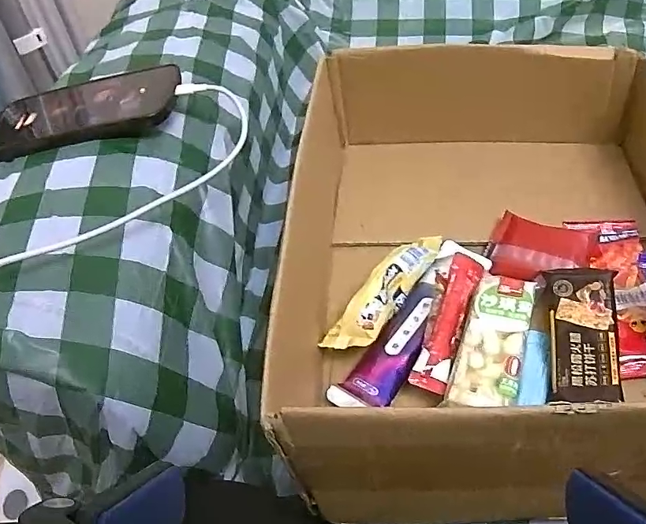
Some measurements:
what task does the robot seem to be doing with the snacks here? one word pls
Packing
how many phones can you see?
There is one phone.
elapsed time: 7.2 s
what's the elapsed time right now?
The elapsed time is 7.2 s.
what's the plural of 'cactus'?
The plural of 'cactus' is 'cacti' or 'cactuses'.
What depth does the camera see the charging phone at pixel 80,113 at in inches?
15.5 inches
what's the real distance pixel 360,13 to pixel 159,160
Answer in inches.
17.4 inches
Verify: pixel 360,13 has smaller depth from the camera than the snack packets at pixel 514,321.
Nope
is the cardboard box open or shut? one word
Open
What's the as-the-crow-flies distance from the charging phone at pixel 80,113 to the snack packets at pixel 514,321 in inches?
13.1 inches
